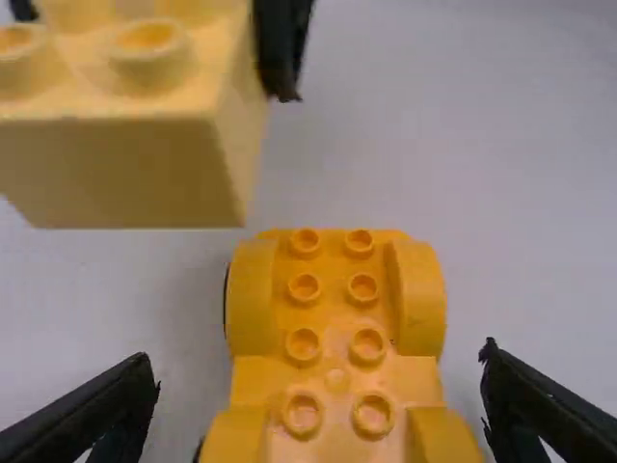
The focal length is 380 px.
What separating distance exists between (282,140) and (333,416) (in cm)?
13.4

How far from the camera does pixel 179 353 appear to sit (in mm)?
118

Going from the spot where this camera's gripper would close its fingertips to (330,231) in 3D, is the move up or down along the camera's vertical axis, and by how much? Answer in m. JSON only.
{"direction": "up", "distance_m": 0.036}

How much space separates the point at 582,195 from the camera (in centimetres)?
16.4

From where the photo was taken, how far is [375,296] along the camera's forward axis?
10.2 centimetres

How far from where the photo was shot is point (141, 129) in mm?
40

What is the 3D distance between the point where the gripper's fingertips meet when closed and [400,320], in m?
0.024

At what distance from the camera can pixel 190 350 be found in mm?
118

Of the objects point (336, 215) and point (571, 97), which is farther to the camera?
point (571, 97)

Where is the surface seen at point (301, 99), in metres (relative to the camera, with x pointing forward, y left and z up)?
(0.206, 0.008, 0.074)

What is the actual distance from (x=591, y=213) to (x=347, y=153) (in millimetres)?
108

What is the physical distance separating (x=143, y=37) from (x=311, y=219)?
11.2 cm

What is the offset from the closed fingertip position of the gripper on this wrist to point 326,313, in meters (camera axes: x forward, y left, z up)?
(0.007, -0.002, 0.013)

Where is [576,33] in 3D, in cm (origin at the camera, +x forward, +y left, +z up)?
(26.3, -18.3, 14.2)

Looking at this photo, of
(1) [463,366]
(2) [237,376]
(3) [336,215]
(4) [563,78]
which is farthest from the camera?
(4) [563,78]

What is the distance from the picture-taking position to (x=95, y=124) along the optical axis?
40 millimetres

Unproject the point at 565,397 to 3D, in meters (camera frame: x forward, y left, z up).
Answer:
(0.068, -0.045, -0.030)

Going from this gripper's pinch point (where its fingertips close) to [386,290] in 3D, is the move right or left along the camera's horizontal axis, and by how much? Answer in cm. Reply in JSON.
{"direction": "right", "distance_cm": 1.9}

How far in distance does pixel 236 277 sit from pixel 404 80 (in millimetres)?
176

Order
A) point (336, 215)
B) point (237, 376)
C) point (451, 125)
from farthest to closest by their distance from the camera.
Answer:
point (451, 125), point (336, 215), point (237, 376)

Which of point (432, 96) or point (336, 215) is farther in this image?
point (432, 96)

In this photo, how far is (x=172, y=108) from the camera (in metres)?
0.039

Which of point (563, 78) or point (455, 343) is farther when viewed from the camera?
point (563, 78)

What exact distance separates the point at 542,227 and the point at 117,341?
16.3 cm

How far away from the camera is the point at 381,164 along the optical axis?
17.4cm

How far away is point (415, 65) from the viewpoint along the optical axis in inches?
9.11
